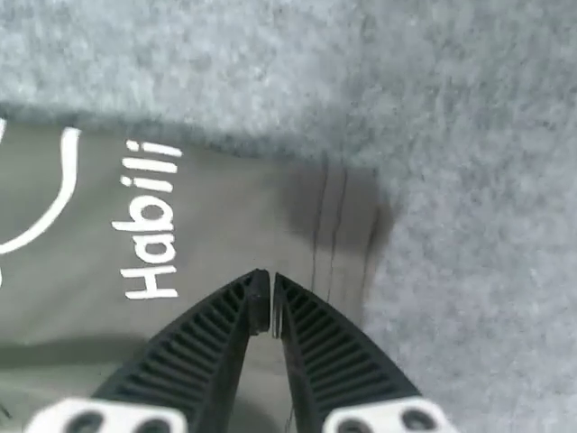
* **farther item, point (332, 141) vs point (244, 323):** point (332, 141)
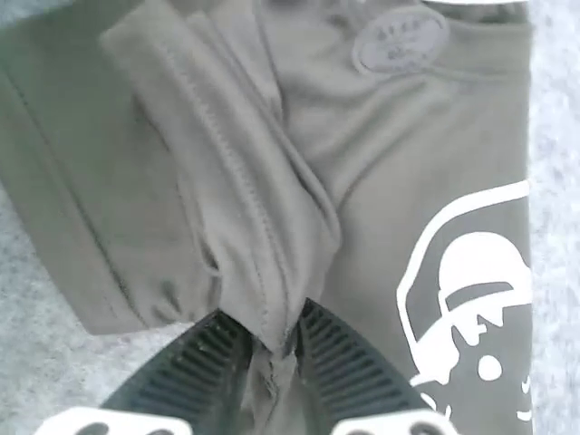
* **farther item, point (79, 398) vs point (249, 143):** point (79, 398)
